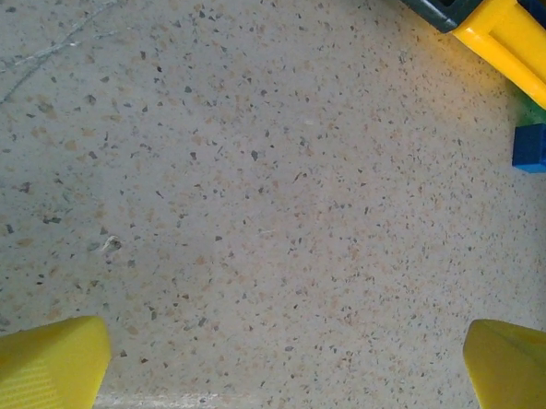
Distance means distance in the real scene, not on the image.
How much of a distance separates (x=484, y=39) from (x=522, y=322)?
0.232 meters

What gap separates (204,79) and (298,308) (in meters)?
0.112

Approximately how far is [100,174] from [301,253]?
0.094 meters

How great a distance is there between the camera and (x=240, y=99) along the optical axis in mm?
156

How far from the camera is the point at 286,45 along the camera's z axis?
168mm

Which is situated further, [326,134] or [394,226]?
[394,226]

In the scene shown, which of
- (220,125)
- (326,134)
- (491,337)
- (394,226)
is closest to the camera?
(491,337)

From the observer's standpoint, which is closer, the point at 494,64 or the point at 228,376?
the point at 228,376

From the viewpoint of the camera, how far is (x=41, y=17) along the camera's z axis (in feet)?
0.392

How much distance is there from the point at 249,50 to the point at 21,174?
0.331 ft

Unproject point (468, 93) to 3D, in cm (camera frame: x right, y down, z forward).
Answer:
(13.4, -7.7, 24.3)

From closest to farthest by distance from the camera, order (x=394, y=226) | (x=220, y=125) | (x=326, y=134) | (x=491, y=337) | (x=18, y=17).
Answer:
(x=491, y=337), (x=18, y=17), (x=220, y=125), (x=326, y=134), (x=394, y=226)

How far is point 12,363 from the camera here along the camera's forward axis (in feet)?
0.221

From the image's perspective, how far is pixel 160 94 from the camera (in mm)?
139

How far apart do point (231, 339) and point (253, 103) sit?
0.341 feet

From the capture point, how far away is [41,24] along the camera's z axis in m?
0.120

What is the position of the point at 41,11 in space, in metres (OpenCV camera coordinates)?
(-0.077, -0.064, 0.120)

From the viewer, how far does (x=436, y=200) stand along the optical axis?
227 mm

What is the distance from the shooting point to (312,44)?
176mm

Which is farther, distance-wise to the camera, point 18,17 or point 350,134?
point 350,134

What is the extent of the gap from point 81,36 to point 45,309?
0.095 m

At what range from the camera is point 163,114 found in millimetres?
140

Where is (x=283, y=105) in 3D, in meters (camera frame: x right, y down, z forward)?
(0.005, -0.046, 0.168)
